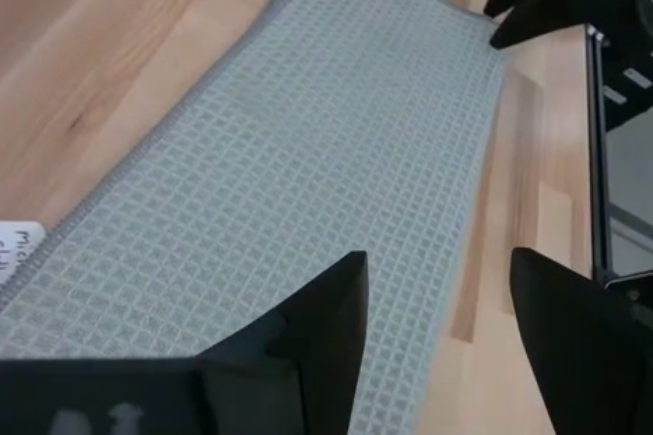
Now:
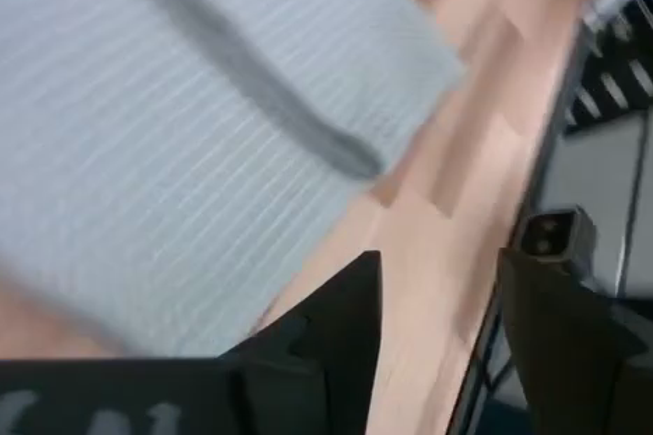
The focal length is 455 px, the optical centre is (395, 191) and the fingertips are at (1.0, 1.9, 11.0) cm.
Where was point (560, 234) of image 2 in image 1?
[650, 303]
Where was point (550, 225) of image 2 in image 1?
[636, 296]
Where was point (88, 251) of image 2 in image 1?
out of view
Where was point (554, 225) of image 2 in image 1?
[640, 295]
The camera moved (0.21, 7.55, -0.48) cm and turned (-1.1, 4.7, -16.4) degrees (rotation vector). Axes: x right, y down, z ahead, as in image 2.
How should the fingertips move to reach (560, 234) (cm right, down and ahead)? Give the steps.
Same point in image 1: (650, 303)
Lens distortion: small
Corrected for the turn = (650, 303) rotated by (1.1, -4.7, 16.4) degrees = (564, 349)
Shift in y = 349 - 234 = 115 px
Pixels from centre = 349 - 191 = 158 px
Depth = (focal length × move down - pixels from centre × move ahead) / shift = (455 × 7.55 - 158 × (-0.48)) / 115 = (3435.25 - (-75.84)) / 115 = 3511.09 / 115 = 30.5 cm
Right of the camera = (x - centre x) × depth / focal length = (560 - 395) × 30.5 / 455 = 11.1 cm
Down from the camera = (y - centre y) × depth / focal length = (234 - 191) × 30.5 / 455 = 2.9 cm
From the fingertips = (right, down, depth) - fingertips = (11.1, 2.9, 30.5) - (1.0, 1.9, 11.0) = (10.1, 1.0, 19.5) cm
If I closed now, would that point be between the fingertips? no
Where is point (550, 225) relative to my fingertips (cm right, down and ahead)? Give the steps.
Same point in image 1: (636, 296)
Lens distortion: small
Corrected for the turn = (636, 296) rotated by (1.1, -4.7, 16.4) degrees = (553, 339)
Shift in y = 339 - 225 = 114 px
Pixels from centre = 339 - 191 = 148 px
Depth = (focal length × move down - pixels from centre × move ahead) / shift = (455 × 7.55 - 148 × (-0.48)) / 114 = (3435.25 - (-71.04)) / 114 = 3506.29 / 114 = 30.8 cm
Right of the camera = (x - centre x) × depth / focal length = (550 - 395) × 30.8 / 455 = 10.5 cm
Down from the camera = (y - centre y) × depth / focal length = (225 - 191) × 30.8 / 455 = 2.3 cm
From the fingertips = (right, down, depth) - fingertips = (10.5, 2.3, 30.8) - (1.0, 1.9, 11.0) = (9.5, 0.4, 19.8) cm
If I closed now, would that point be between the fingertips? no
